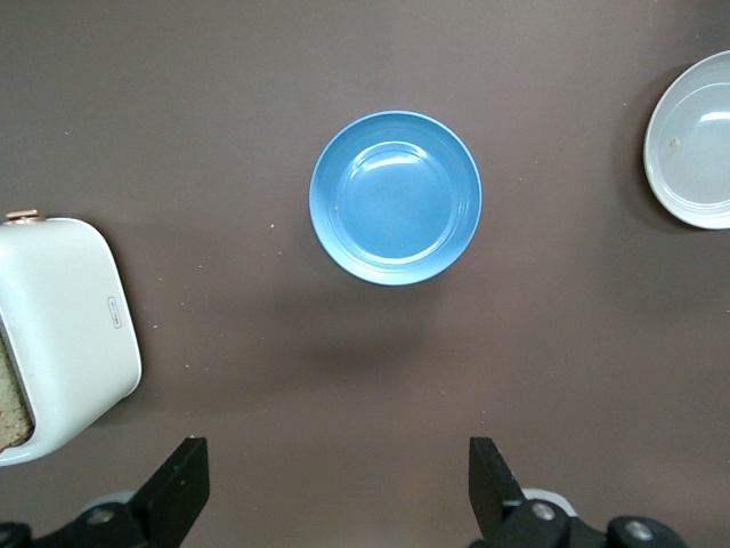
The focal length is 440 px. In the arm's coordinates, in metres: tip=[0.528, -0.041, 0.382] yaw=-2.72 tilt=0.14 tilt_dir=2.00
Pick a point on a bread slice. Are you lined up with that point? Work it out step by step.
Bread slice: at (16, 422)
Where the gripper would land: (359, 260)
Gap right in the picture ~ -0.310 m
Gap up in the picture ~ -0.114 m
Picture right, in the arm's axes = (cos(yaw), sin(yaw)) = (cos(-2.72), sin(-2.72)) = (-0.912, -0.409)
Picture up, in the arm's axes = (-sin(yaw), cos(yaw)) = (0.409, -0.912)
Move = gap right * picture right + gap up * picture up = -0.310 * (-0.912, -0.409) + (-0.114) * (0.409, -0.912) = (0.236, 0.231) m
New position = tip + move = (0.528, -0.041) + (0.236, 0.231) = (0.764, 0.190) m
Distance to move = sqrt(0.236**2 + 0.231**2) = 0.330 m
Lined up (within 0.02 m)? 0.330 >= 0.02, so no
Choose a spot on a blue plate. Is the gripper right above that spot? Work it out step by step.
Blue plate: at (396, 187)
Where the gripper would land: (359, 260)
Gap right in the picture ~ 0.044 m
Gap up in the picture ~ 0.084 m
Picture right, in the arm's axes = (cos(yaw), sin(yaw)) = (cos(-2.72), sin(-2.72)) = (-0.912, -0.409)
Picture up, in the arm's axes = (-sin(yaw), cos(yaw)) = (0.409, -0.912)
Move = gap right * picture right + gap up * picture up = 0.044 * (-0.912, -0.409) + 0.084 * (0.409, -0.912) = (-0.006, -0.095) m
New position = tip + move = (0.528, -0.041) + (-0.006, -0.095) = (0.522, -0.136) m
Distance to move = sqrt((-0.006)**2 + (-0.095)**2) = 0.095 m
Lined up (within 0.02 m)? 0.095 >= 0.02, so no
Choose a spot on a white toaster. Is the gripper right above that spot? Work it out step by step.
White toaster: at (70, 339)
Where the gripper would land: (359, 260)
Gap right in the picture ~ -0.285 m
Gap up in the picture ~ -0.053 m
Picture right, in the arm's axes = (cos(yaw), sin(yaw)) = (cos(-2.72), sin(-2.72)) = (-0.912, -0.409)
Picture up, in the arm's axes = (-sin(yaw), cos(yaw)) = (0.409, -0.912)
Move = gap right * picture right + gap up * picture up = -0.285 * (-0.912, -0.409) + (-0.053) * (0.409, -0.912) = (0.238, 0.165) m
New position = tip + move = (0.528, -0.041) + (0.238, 0.165) = (0.766, 0.124) m
Distance to move = sqrt(0.238**2 + 0.165**2) = 0.290 m
Lined up (within 0.02 m)? 0.290 >= 0.02, so no
